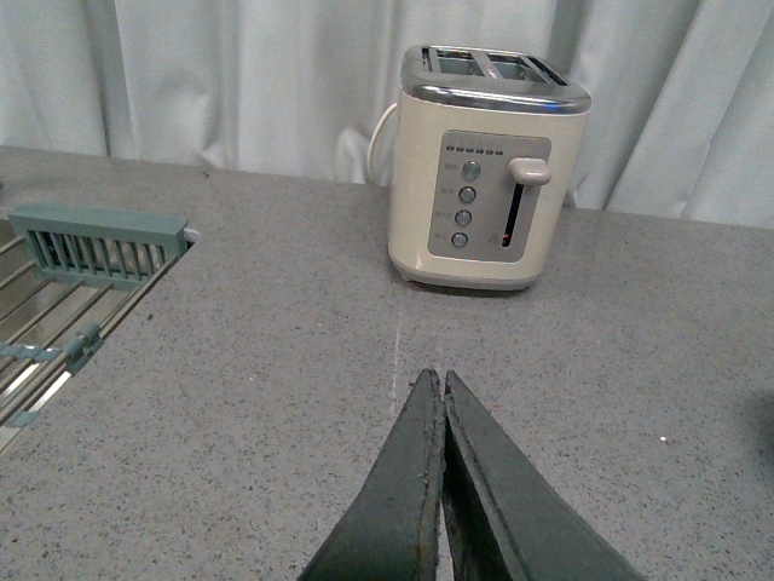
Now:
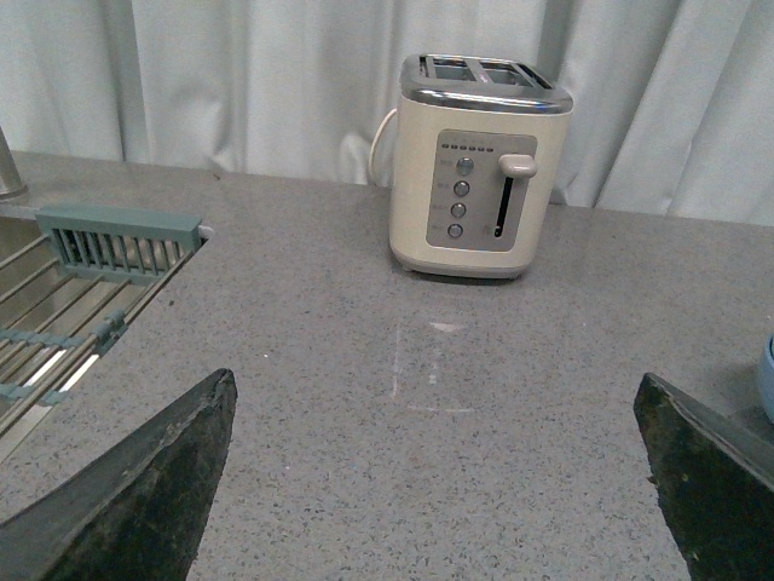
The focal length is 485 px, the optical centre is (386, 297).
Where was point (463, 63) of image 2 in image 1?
[469, 55]
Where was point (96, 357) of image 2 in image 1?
[67, 376]
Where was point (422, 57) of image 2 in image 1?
[425, 48]
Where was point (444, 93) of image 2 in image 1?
[449, 90]
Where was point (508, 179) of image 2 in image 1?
[518, 185]
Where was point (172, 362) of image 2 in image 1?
[148, 386]
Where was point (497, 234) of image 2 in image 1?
[505, 243]
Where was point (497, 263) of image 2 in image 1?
[504, 274]
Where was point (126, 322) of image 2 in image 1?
[102, 336]
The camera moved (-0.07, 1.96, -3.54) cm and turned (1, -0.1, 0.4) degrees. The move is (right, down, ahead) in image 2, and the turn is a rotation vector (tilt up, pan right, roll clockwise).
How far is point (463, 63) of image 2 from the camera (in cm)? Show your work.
In image 1: (469, 55)
Lens distortion: small
With the camera's turn undone = (469, 55) rotated by (-1, 0.1, -0.4) degrees = (468, 65)
Disparity in x = 468 − 463 = 5 px, too small to triangulate
Depth ≈ 55.4 cm
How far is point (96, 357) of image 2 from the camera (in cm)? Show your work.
In image 1: (67, 376)
Lens distortion: small
With the camera's turn undone = (67, 376) rotated by (-1, 0.1, -0.4) degrees = (68, 387)
Disparity in y = 387 − 357 = 30 px
Pixels from centre = 387 − 297 = 90 px
Depth = (focal length × move down − pixels from centre × move ahead) / disparity = (485 × 1.96 − 90 × (-3.54)) / 30 = (950.6 − (-318.6)) / 30 = 1269.2 / 30 = 42.3 cm
